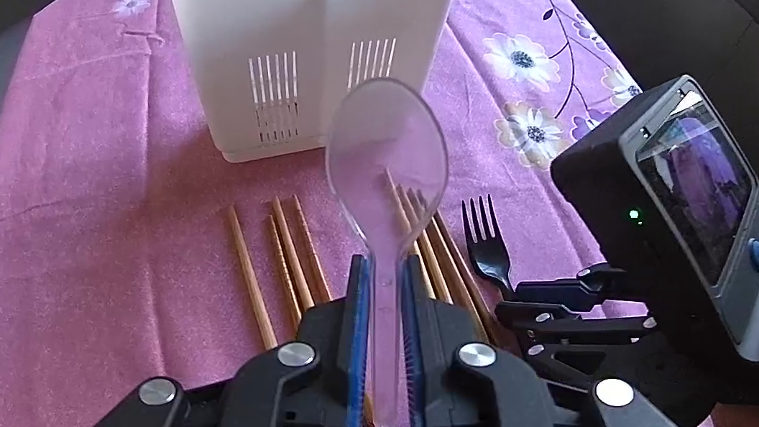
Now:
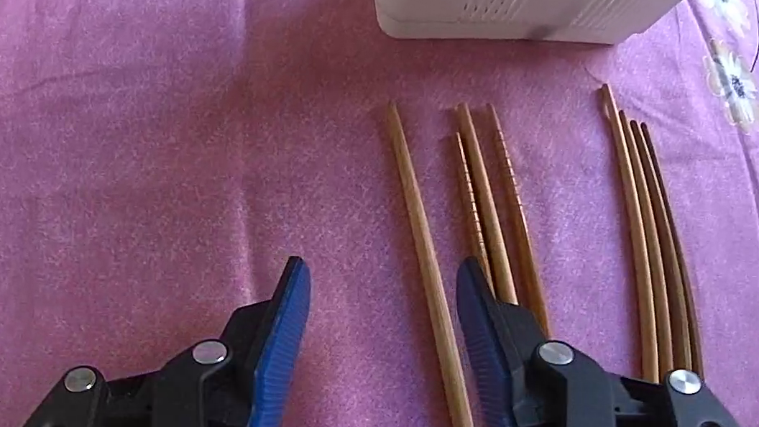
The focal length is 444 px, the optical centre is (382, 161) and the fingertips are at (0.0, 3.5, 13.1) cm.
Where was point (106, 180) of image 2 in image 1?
[71, 263]
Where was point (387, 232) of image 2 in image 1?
[231, 280]
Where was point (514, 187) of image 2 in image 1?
[310, 244]
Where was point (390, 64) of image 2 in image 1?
[230, 180]
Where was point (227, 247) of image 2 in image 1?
[140, 295]
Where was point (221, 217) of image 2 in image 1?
[137, 278]
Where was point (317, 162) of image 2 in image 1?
[188, 243]
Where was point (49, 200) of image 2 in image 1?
[39, 278]
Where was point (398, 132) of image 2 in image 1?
[234, 220]
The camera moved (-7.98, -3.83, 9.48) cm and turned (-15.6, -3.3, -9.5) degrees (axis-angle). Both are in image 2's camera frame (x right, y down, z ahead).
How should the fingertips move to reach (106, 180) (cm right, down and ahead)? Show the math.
Match in image 1: (71, 263)
Lens distortion: too large to triangulate
Depth ≈ 14.6 cm
Right of the camera ≈ -10.6 cm
Down from the camera ≈ 0.7 cm
From the fingertips = (right, down, depth) - fingertips = (-10.6, 0.7, 14.6) - (0.0, 3.5, 13.1) = (-10.6, -2.8, 1.5) cm
Between the fingers? no
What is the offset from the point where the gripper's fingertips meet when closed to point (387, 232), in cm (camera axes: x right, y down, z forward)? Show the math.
Match in image 1: (231, 280)
Lens distortion: too large to triangulate
Depth ≈ 15.7 cm
Right of the camera = (x - centre x) * depth / focal length = (387 - 382) * 15.7 / 444 = 0.2 cm
Down from the camera = (y - centre y) * depth / focal length = (232 - 161) * 15.7 / 444 = 2.5 cm
From the fingertips = (right, down, depth) - fingertips = (0.2, 2.5, 15.7) - (0.0, 3.5, 13.1) = (0.2, -1.0, 2.6) cm
Between the fingers? no
